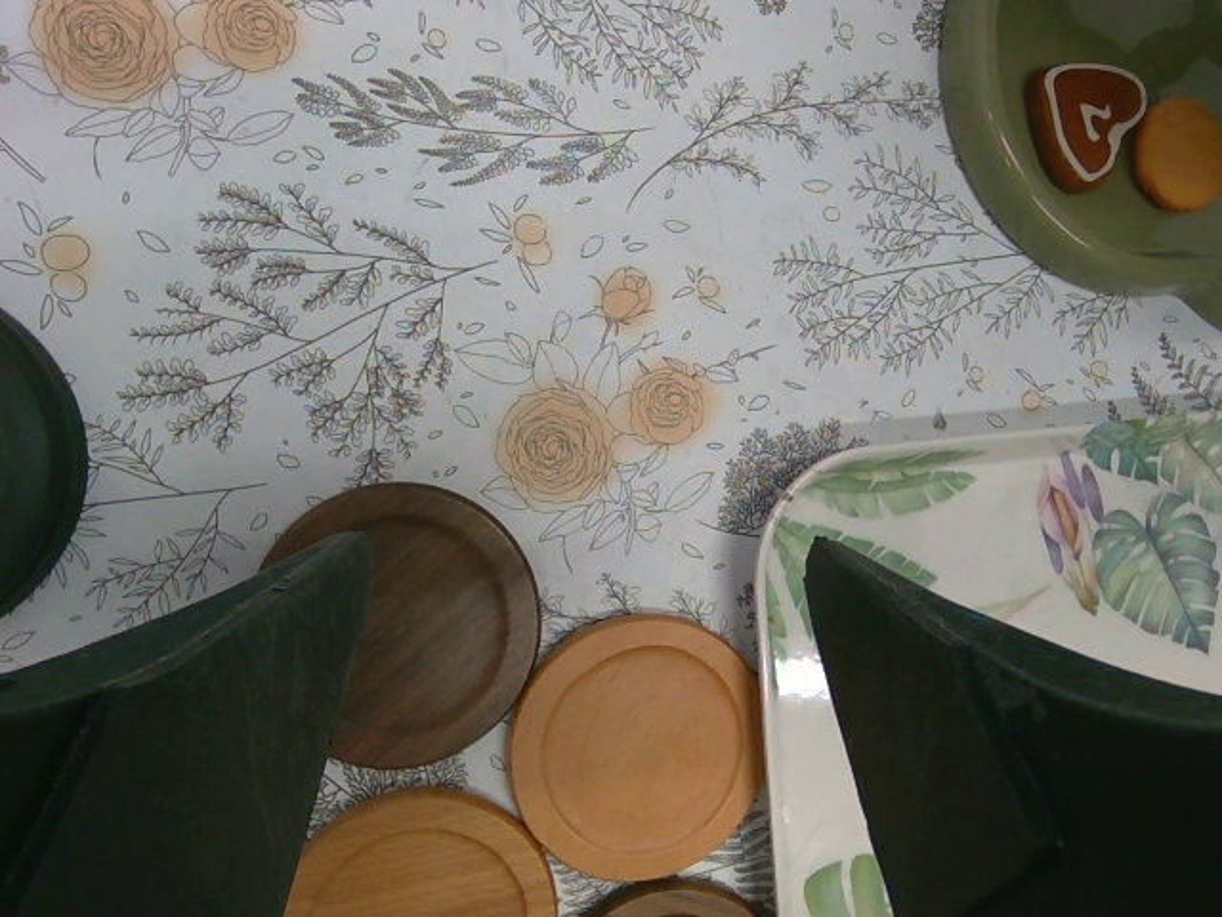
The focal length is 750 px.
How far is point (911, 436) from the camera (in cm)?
27.6
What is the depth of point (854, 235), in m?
0.270
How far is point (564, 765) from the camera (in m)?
0.244
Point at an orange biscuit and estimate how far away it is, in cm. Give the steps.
Pixel: (1177, 134)
Edge pixels: (1179, 98), (1179, 211)
Span in the image = 211 - 98 = 113 px
True span ~ 4.4 cm
Depth = focal length * true span / span in the image = 750 * 4.4 / 113 = 29.2 cm
